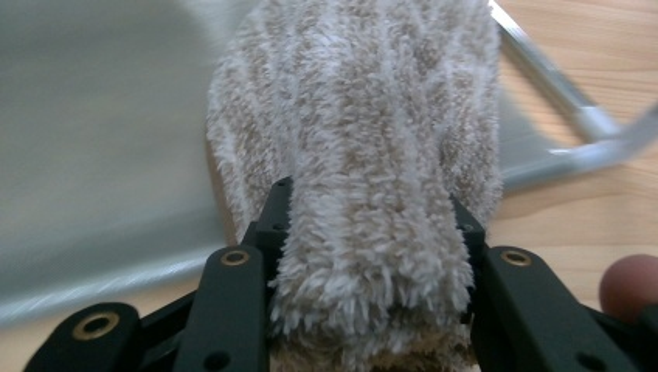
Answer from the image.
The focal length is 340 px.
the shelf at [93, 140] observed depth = 15 cm.
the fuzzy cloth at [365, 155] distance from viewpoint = 8 cm.
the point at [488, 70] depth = 12 cm.
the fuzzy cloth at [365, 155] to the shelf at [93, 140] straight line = 14 cm.
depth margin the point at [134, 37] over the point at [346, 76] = 10 cm.
